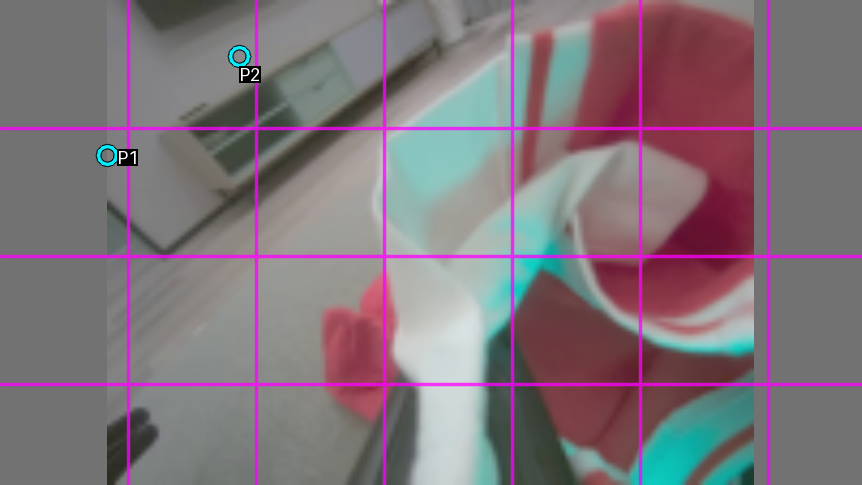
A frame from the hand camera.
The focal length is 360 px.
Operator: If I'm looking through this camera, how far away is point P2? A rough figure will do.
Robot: 7 feet
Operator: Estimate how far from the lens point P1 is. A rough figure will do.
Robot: 6 feet
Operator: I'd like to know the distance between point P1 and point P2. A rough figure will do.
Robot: 3 feet
